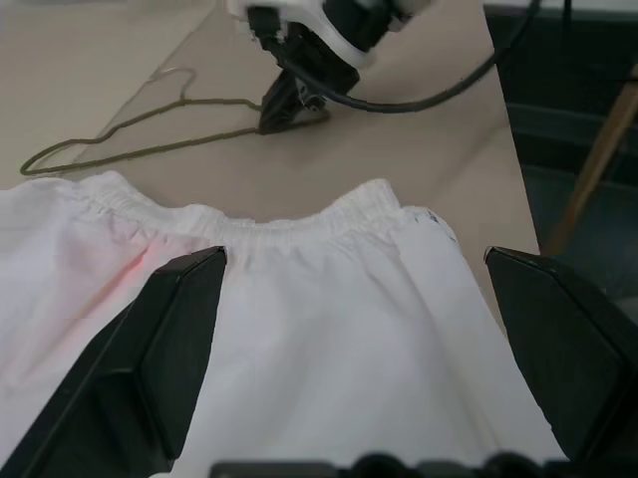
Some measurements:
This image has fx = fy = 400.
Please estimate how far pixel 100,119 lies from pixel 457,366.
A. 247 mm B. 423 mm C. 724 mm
B

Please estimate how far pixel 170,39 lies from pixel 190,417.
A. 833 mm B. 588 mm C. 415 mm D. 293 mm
B

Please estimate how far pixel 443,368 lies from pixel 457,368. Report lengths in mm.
7 mm

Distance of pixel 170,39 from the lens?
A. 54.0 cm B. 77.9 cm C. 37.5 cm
A

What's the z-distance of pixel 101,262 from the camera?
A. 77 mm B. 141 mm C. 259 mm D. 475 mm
C

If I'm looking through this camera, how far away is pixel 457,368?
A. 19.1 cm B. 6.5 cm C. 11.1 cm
A

